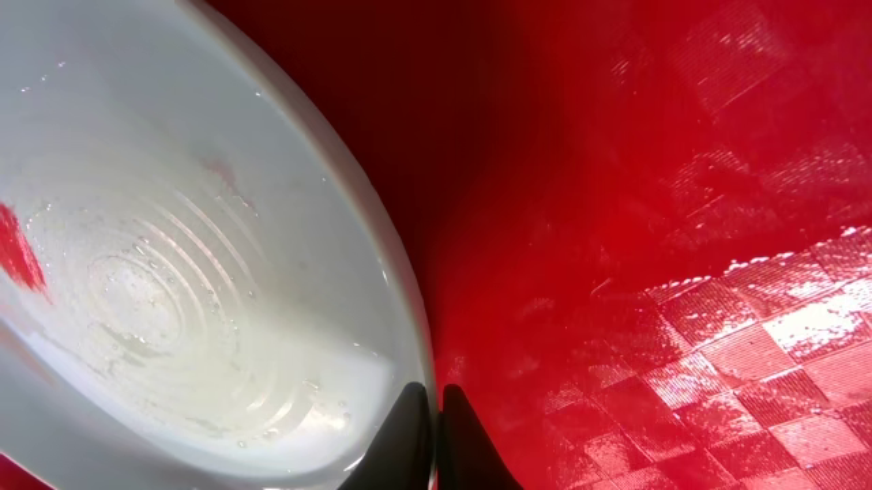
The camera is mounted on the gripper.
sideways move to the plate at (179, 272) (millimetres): left 63
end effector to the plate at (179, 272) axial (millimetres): 24
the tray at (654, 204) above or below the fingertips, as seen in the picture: above
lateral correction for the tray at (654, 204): right
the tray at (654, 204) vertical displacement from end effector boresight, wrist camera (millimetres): up 45
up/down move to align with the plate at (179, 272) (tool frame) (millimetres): up 19
